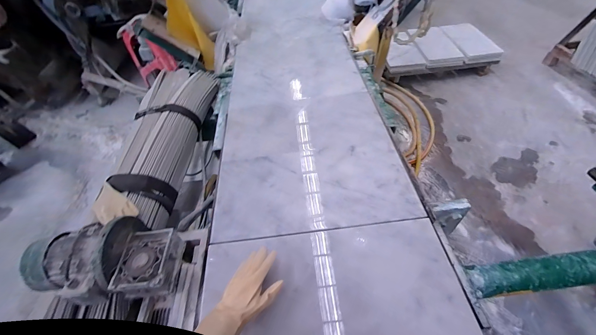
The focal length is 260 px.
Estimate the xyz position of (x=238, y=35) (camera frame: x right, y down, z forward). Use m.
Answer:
(-0.328, -0.731, 1.424)

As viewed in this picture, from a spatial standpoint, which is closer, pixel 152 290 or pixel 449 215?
pixel 152 290

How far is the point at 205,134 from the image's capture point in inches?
49.77

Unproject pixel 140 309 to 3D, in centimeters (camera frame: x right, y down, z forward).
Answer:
(-39.0, 35.3, 63.8)

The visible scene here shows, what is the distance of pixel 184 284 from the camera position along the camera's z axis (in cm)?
65.3

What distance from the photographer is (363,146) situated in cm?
90.0

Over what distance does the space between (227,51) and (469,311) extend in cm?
150.9

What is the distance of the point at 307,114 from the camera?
1.01 meters

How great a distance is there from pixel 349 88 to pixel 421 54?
1.56 metres

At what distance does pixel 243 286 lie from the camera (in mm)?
532

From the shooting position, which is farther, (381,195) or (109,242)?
(381,195)

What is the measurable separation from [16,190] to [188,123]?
1.29 metres

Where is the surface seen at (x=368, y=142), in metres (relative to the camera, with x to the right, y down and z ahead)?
(0.249, -0.087, 0.905)

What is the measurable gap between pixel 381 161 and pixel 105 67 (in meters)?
2.12

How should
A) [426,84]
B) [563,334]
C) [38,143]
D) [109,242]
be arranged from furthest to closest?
[426,84]
[38,143]
[563,334]
[109,242]

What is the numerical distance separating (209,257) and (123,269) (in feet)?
0.62

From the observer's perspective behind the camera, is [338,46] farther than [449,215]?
Yes

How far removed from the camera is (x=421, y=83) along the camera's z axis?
8.170ft

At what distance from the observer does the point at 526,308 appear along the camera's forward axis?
1211 millimetres

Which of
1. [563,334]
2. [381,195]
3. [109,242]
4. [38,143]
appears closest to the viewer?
[109,242]

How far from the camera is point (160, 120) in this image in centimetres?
105.5

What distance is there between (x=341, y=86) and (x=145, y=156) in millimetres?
839

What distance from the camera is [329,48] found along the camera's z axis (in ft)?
4.50
